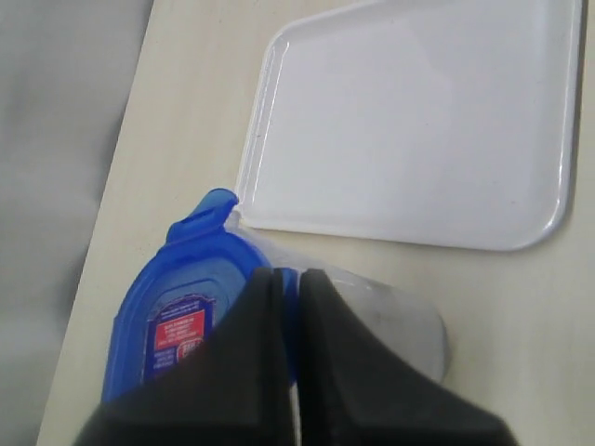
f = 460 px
Query: What's the distance to the lid at (x=178, y=311) from the camera position?
Result: Estimated at 16.5 centimeters.
